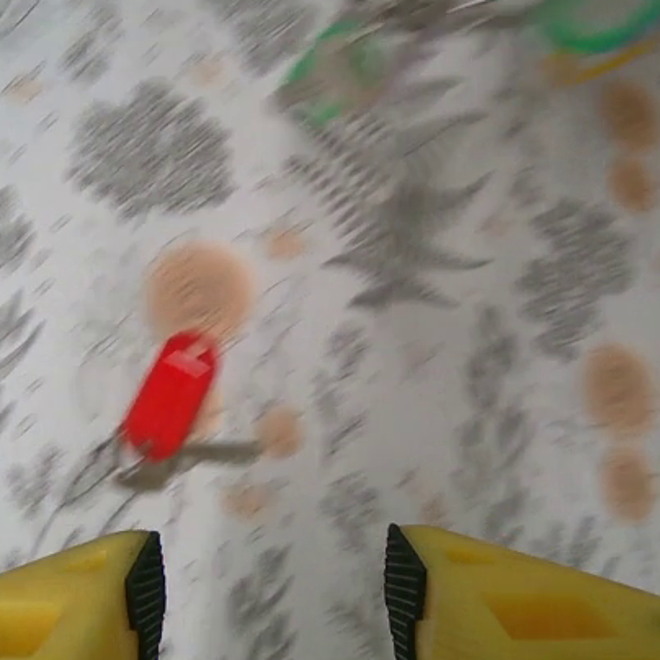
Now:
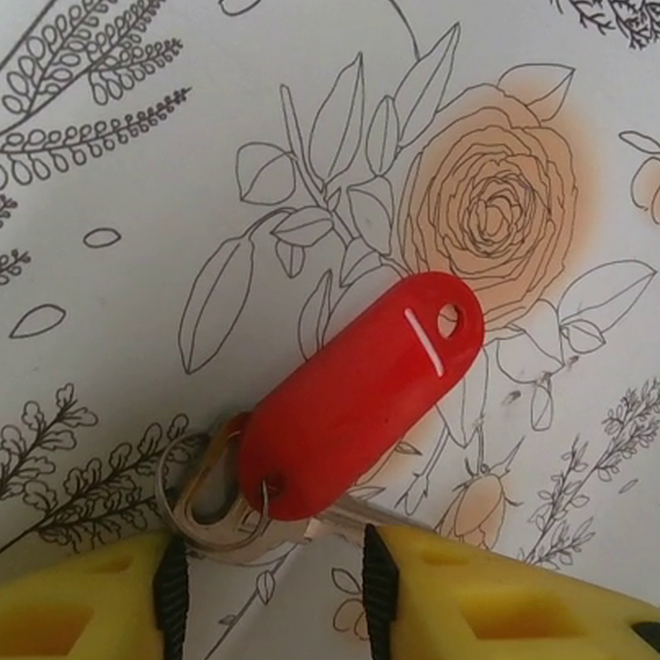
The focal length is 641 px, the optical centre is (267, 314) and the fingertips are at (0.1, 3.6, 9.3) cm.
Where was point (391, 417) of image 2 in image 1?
[188, 403]
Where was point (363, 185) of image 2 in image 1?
[127, 317]
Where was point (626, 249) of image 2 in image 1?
[276, 277]
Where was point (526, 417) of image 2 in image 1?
[276, 370]
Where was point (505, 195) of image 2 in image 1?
[195, 288]
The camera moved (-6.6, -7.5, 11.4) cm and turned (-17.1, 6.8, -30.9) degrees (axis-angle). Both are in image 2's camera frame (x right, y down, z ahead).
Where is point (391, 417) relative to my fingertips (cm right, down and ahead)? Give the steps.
In image 1: (188, 403)
Lens distortion: small
Corrected for the turn = (188, 403) rotated by (17.1, -6.8, 30.9) degrees = (127, 143)
Shift in y = 143 − 417 = -274 px
Pixels from centre = 143 − 314 = -171 px
Depth = (focal length × move down − pixels from centre × move ahead) ÷ shift = (641 × (-7.5) − (-171) × 11.4) ÷ (-274) = (-4807.5 − (-1949.4)) ÷ (-274) = -2858.1 ÷ (-274) = 10.4 cm
Right of the camera = (x − centre x) × depth ÷ focal length = (391 − 267) × 10.4 ÷ 641 = 2.0 cm
Down from the camera = (y − centre y) × depth ÷ focal length = (417 − 314) × 10.4 ÷ 641 = 1.7 cm
From the fingertips = (right, down, depth) − fingertips = (2.0, 1.7, 10.4) − (0.1, 3.6, 9.3) = (1.9, -1.9, 1.1) cm
Between the fingers? no
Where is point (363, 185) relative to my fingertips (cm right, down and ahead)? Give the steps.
In image 1: (127, 317)
Lens distortion: small
Corrected for the turn = (127, 317) rotated by (17.1, -6.8, 30.9) degrees = (111, 23)
Shift in x = 111 − 363 = -252 px
Pixels from centre = 111 − 267 = -156 px
Depth = (focal length × move right − pixels from centre × move ahead) ÷ shift = (641 × (-6.6) − (-156) × 11.4) ÷ (-252) = (-4230.6 − (-1778.4)) ÷ (-252) = -2452.2 ÷ (-252) = 9.7 cm
Right of the camera = (x − centre x) × depth ÷ focal length = (363 − 267) × 9.7 ÷ 641 = 1.5 cm
Down from the camera = (y − centre y) × depth ÷ focal length = (185 − 314) × 9.7 ÷ 641 = -2.0 cm
From the fingertips = (right, down, depth) − fingertips = (1.5, -2.0, 9.7) − (0.1, 3.6, 9.3) = (1.4, -5.6, 0.4) cm
Between the fingers? no
